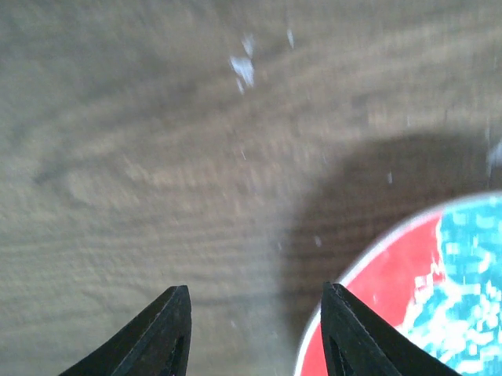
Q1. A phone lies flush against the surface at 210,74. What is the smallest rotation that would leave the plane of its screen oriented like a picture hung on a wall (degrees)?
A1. about 90 deg

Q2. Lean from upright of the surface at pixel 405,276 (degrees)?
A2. about 84 deg

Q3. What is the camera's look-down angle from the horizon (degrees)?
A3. about 80 deg

